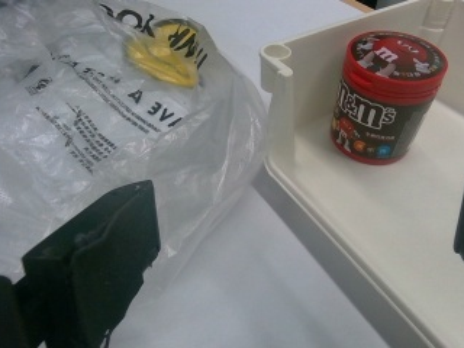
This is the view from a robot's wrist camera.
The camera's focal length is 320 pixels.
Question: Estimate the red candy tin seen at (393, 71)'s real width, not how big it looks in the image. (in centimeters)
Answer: approx. 6 centimeters

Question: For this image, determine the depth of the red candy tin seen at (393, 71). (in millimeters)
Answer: approx. 187 millimeters

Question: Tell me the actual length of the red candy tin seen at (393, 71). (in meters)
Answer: approx. 0.09 meters

